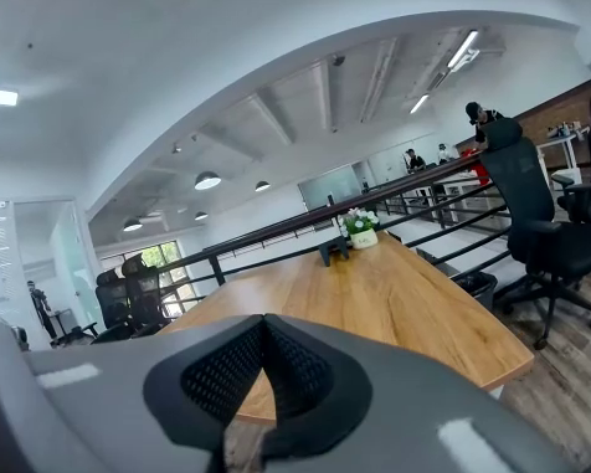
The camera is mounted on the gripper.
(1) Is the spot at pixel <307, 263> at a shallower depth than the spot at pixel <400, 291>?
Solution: nope
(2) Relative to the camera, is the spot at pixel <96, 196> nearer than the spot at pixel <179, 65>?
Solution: nope
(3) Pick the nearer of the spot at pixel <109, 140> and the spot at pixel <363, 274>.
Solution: the spot at pixel <363, 274>
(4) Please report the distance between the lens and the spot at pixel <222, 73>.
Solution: approximately 113.1 centimeters
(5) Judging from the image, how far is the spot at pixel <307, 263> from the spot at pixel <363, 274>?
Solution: approximately 40.7 centimeters
